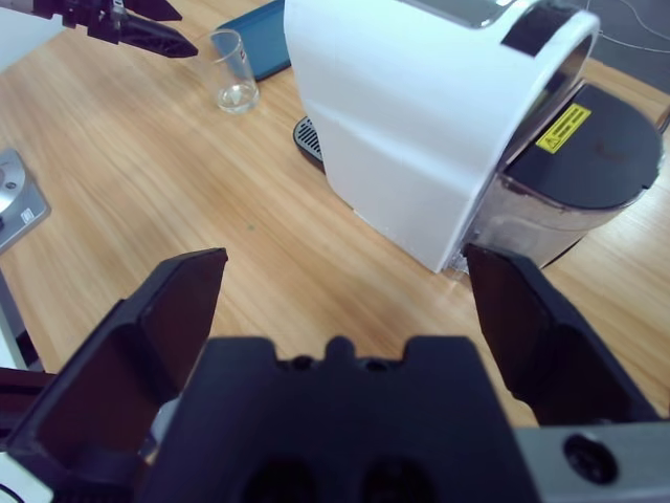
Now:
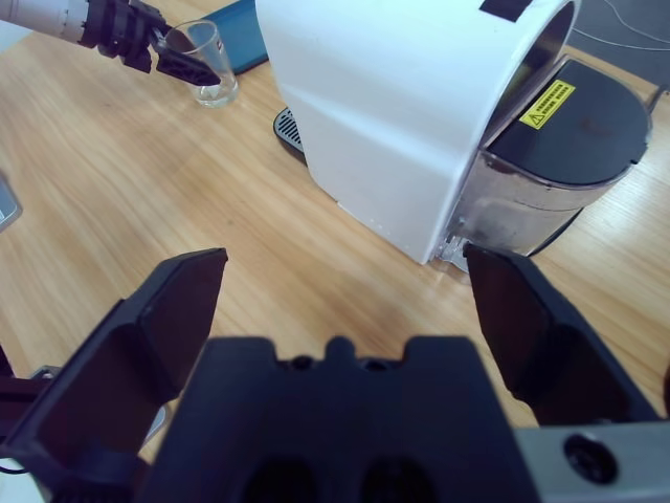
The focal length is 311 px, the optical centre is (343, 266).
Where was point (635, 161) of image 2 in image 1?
[647, 187]
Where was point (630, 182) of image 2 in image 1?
[644, 196]
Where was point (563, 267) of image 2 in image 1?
[575, 279]
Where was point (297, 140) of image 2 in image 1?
[317, 149]
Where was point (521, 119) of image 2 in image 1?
[538, 143]
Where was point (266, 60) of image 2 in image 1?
[288, 66]
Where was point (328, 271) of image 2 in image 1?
[343, 277]
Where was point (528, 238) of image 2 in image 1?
[541, 253]
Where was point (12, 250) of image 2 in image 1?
[41, 248]
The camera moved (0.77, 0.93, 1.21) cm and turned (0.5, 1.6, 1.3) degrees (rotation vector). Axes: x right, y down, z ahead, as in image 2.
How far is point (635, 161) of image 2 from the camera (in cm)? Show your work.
In image 1: (647, 187)
Lens distortion: too large to triangulate
Depth ≈ 16.3 cm
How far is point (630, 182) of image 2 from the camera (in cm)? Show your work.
In image 1: (644, 196)
Lens distortion: too large to triangulate
Depth ≈ 34.6 cm
